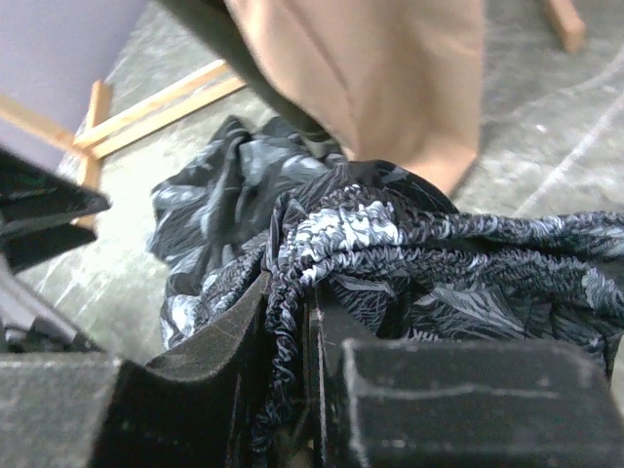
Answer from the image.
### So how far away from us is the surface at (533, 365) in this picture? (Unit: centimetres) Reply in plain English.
The surface at (533, 365) is at a depth of 3.3 cm.

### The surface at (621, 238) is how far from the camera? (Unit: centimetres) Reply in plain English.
Looking through the camera, the surface at (621, 238) is about 12.3 cm away.

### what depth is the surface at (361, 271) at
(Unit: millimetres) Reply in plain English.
Measured from the camera, the surface at (361, 271) is 124 mm away.

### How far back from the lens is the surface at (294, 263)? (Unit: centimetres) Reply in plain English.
The distance between the lens and the surface at (294, 263) is 12.0 cm.

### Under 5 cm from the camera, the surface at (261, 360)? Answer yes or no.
no

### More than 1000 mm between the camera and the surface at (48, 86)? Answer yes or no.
no

